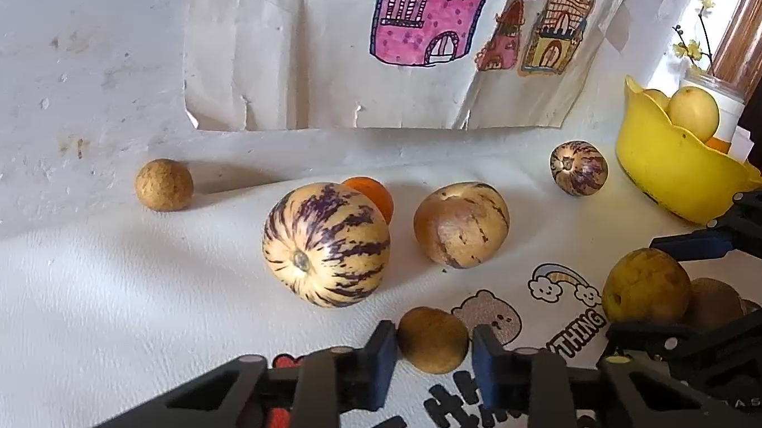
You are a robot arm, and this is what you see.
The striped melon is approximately 50 mm in width.
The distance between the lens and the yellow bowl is 367 mm.
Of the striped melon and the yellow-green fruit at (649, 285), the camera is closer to the striped melon.
